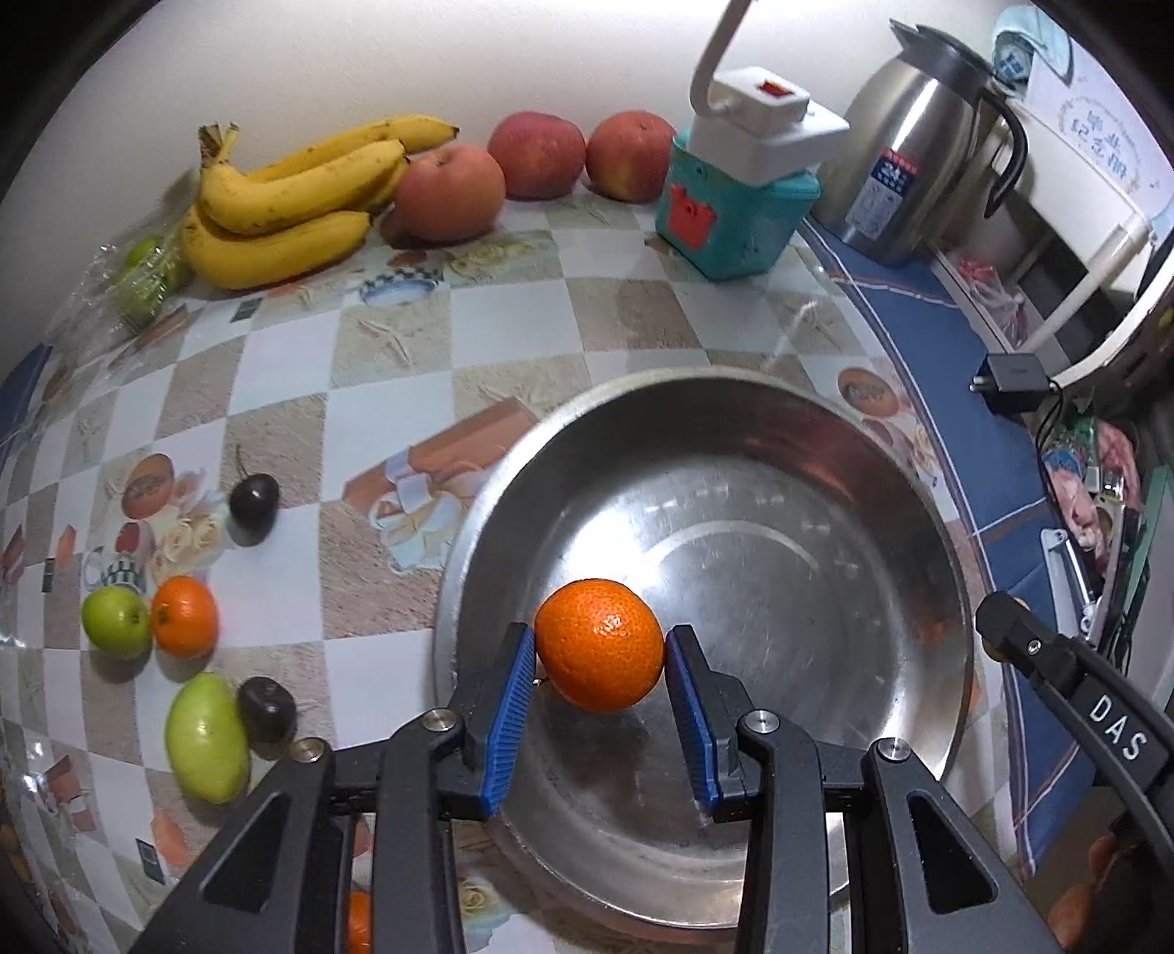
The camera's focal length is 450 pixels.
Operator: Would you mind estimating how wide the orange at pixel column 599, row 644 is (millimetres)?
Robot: Approximately 35 mm
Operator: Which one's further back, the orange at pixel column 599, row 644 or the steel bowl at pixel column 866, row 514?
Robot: The steel bowl
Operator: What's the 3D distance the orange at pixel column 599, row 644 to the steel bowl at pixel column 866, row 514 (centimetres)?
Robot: Approximately 16.5 cm
